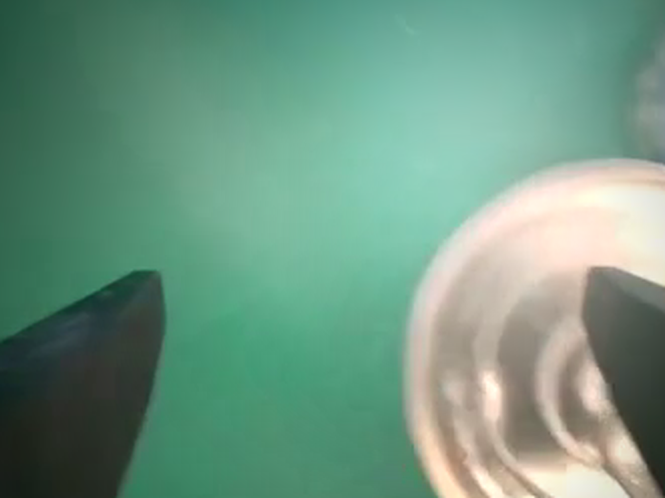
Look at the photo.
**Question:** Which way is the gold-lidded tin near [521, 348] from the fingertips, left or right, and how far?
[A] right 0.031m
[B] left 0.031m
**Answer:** A

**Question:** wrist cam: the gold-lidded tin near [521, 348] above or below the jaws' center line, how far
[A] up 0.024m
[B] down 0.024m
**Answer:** B

